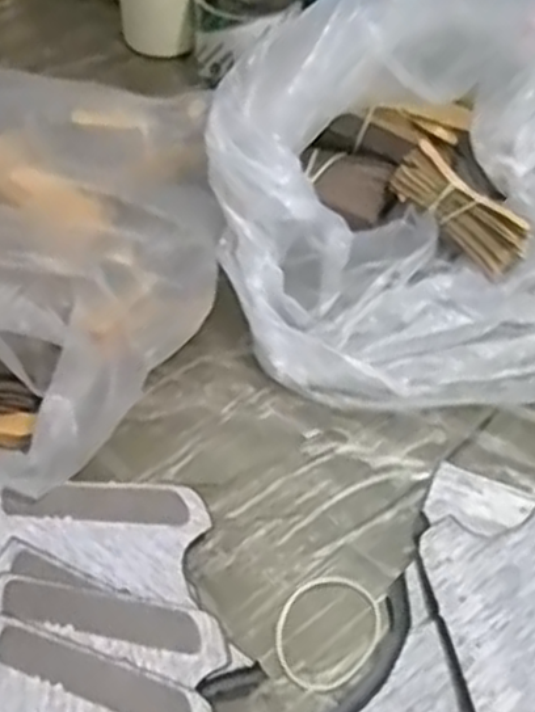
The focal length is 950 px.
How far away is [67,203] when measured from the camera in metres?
0.520

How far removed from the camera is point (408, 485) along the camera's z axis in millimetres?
479

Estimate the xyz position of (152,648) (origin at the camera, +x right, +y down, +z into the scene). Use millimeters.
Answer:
(-49, 124, 410)

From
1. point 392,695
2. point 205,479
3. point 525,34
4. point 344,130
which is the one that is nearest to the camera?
point 392,695

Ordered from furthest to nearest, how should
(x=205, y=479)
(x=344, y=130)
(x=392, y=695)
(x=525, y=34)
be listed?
1. (x=344, y=130)
2. (x=525, y=34)
3. (x=205, y=479)
4. (x=392, y=695)

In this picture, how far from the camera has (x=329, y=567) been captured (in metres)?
0.452

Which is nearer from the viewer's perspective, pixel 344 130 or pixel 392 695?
pixel 392 695

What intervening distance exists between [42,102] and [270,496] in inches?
11.17

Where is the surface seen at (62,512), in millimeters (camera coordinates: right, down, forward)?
(-98, 74, 454)

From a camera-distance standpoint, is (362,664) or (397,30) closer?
(362,664)

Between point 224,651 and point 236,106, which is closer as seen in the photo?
point 224,651

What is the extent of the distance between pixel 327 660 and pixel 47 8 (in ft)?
1.883

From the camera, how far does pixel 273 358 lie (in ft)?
1.659

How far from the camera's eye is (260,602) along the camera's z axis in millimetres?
441

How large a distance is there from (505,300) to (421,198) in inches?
3.22

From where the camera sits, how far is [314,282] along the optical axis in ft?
1.757

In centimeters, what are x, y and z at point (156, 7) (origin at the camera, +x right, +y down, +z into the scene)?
(-8.3, -26.2, 69.1)

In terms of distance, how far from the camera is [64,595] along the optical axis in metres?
0.423

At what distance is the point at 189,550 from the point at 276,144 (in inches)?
8.55

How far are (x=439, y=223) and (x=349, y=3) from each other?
144 mm

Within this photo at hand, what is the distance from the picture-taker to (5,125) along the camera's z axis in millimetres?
569

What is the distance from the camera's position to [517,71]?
55.4cm

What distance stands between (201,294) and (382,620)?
193mm
